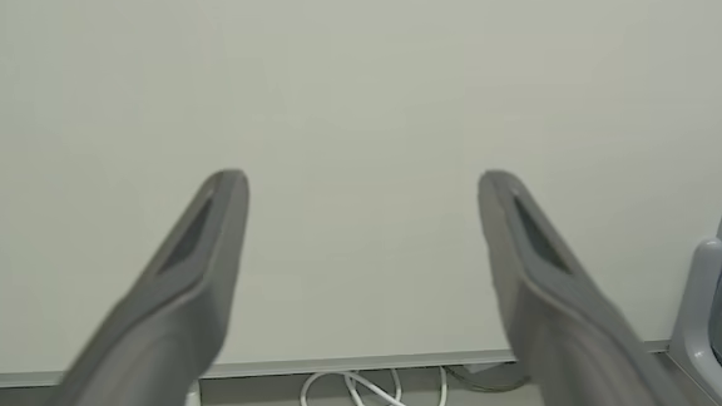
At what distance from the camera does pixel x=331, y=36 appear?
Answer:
about 25 in
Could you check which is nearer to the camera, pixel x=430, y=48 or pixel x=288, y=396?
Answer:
pixel x=430, y=48
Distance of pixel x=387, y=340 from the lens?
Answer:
about 32 in
